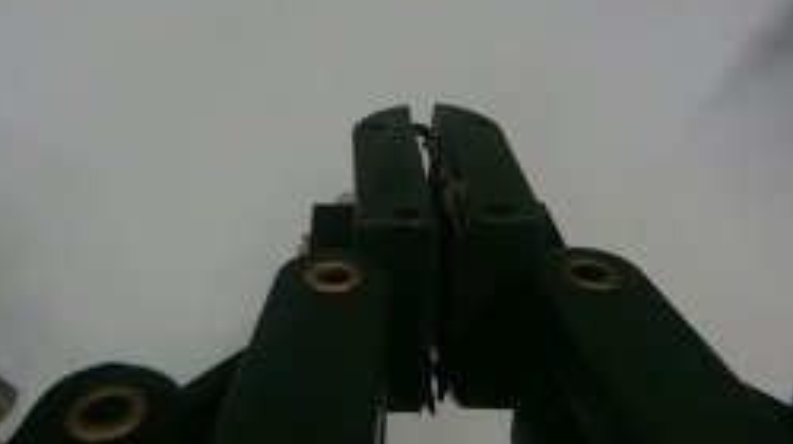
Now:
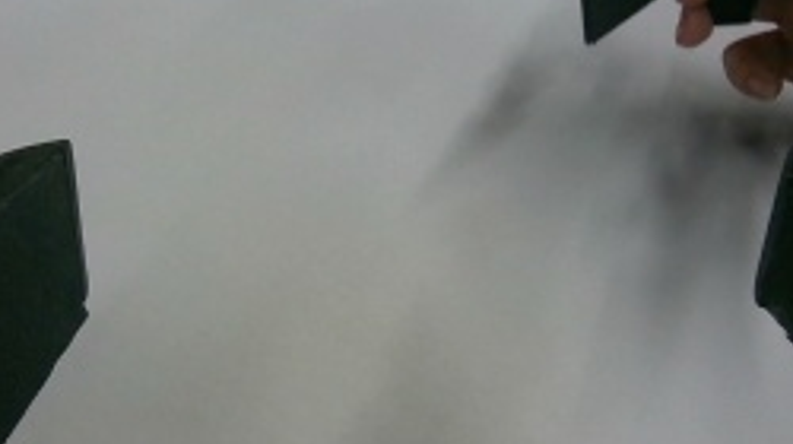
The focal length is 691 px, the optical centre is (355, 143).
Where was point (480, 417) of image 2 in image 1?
[767, 344]
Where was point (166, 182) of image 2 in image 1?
[442, 89]
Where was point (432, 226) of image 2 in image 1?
[715, 148]
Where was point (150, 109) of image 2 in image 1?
[422, 17]
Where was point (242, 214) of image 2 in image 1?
[516, 123]
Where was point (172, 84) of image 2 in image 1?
out of view
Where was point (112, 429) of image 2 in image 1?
hidden
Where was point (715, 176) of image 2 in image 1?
out of view
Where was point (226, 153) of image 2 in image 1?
[498, 63]
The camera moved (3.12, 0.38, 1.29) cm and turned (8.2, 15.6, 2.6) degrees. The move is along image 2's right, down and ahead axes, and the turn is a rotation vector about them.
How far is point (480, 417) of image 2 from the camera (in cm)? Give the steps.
Match in image 1: (767, 344)
Lens distortion: small
Without the rotation = (767, 344) rotated by (-8.2, -15.6, -2.6) degrees = (565, 413)
Disparity in x = 565 − 480 = 85 px
Pixels from centre = 565 − 355 = 210 px
Depth = (focal length × move right − pixels from centre × move ahead) / disparity = (691 × 3.12 − 210 × 1.29) / 85 = (2155.92 − 270.9) / 85 = 1885.02 / 85 = 22.2 cm
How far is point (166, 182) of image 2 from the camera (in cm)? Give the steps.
Match in image 1: (442, 89)
Lens distortion: small
Without the rotation = (442, 89) rotated by (-8.2, -15.6, -2.6) degrees = (252, 189)
Disparity in x = 252 − 166 = 86 px
Pixels from centre = 252 − 355 = -103 px
Depth = (focal length × move right − pixels from centre × move ahead) / disparity = (691 × 3.12 − (-103) × 1.29) / 86 = (2155.92 − (-132.87)) / 86 = 2288.79 / 86 = 26.6 cm
